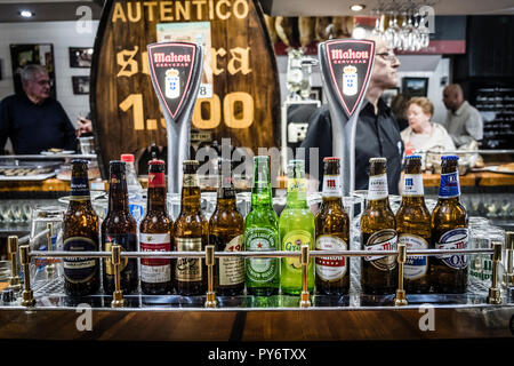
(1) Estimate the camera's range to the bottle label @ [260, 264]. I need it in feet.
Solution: Roughly 4.2 feet
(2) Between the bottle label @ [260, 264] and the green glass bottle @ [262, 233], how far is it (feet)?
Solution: Roughly 0.2 feet
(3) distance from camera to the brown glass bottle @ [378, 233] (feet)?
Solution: Roughly 4.2 feet
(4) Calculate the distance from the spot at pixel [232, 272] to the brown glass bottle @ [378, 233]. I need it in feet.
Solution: Roughly 0.9 feet
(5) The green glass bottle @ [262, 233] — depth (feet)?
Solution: Roughly 4.2 feet
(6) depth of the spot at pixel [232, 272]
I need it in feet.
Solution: Roughly 4.2 feet
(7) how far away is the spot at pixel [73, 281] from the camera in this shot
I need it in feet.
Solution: Roughly 4.2 feet
